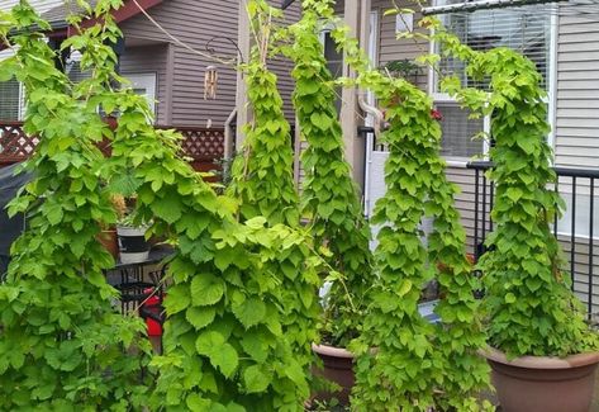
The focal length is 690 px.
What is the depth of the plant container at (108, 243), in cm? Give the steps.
Endpoints: (111, 229), (115, 259)
Physical size ≈ 21.2 cm
Size in the image = sqrt((115 - 111)^2 + (259 - 229)^2) = 30 px
Distance from the camera = focal length * physical size / size in the image = 690 * 21.2 / 30 = 487.6 cm
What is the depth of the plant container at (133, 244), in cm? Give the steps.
Endpoints: (132, 226), (132, 263)
Physical size ≈ 26.1 cm
Size in the image = 263 - 226 = 37 px
Distance from the camera = focal length * physical size / size in the image = 690 * 26.1 / 37 = 486.7 cm
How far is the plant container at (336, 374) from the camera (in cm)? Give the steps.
Endpoints: (340, 347), (342, 404)
Physical size ≈ 33.0 cm
Size in the image = sqrt((342 - 340)^2 + (404 - 347)^2) = 57 px
Distance from the camera = focal length * physical size / size in the image = 690 * 33.0 / 57 = 399.5 cm
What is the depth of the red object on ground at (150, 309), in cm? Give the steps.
Endpoints: (148, 287), (153, 337)
Physical size ≈ 36.6 cm
Size in the image = sqrt((153 - 148)^2 + (337 - 287)^2) = 50 px
Distance from the camera = focal length * physical size / size in the image = 690 * 36.6 / 50 = 505.1 cm
